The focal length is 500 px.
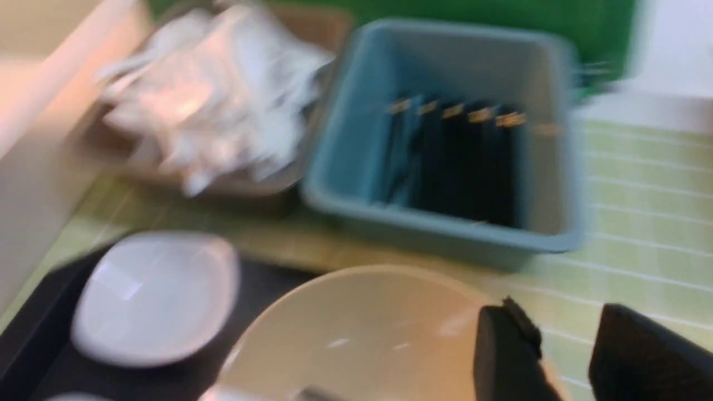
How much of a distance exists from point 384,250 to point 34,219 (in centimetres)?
32.6

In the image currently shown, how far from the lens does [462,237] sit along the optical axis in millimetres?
387

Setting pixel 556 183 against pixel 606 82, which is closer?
pixel 556 183

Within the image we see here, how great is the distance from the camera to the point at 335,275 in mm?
358

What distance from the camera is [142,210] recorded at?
0.505 meters

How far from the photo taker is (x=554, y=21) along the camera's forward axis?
0.536m

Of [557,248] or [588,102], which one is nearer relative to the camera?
[557,248]

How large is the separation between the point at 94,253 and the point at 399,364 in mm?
290

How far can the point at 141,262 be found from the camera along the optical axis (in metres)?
0.454

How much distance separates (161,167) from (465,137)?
30.3 cm

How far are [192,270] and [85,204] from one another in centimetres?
15.6

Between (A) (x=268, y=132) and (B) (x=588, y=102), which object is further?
(B) (x=588, y=102)

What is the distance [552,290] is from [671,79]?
336 millimetres

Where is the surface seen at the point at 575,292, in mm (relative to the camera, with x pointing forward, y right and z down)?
(428, 186, 72)

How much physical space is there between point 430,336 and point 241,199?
0.666ft

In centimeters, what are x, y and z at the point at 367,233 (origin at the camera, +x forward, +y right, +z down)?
(45.0, 1.2, 2.3)

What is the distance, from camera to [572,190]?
392mm

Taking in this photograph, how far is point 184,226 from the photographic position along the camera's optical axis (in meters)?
0.489

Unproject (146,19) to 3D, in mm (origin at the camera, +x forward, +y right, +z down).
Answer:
(574, -235, -212)

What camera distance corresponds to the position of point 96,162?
16.95 inches

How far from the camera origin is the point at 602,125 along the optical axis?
55.0cm
